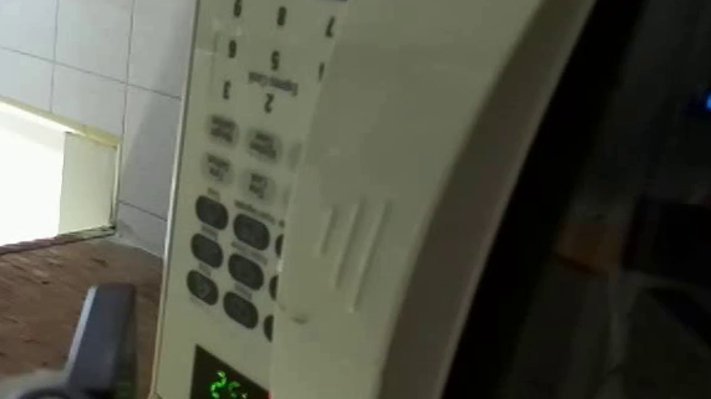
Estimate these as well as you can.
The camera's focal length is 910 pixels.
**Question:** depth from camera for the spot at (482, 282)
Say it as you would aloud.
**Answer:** Twenty-two centimetres.

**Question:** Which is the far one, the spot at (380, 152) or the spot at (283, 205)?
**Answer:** The spot at (283, 205).

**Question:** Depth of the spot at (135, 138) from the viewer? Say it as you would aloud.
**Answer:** Eighty centimetres.

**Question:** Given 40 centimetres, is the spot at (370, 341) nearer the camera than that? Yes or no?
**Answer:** Yes.

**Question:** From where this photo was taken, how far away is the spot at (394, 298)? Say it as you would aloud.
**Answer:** Nineteen centimetres.

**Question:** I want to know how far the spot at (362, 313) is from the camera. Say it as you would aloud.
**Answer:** Twenty centimetres.

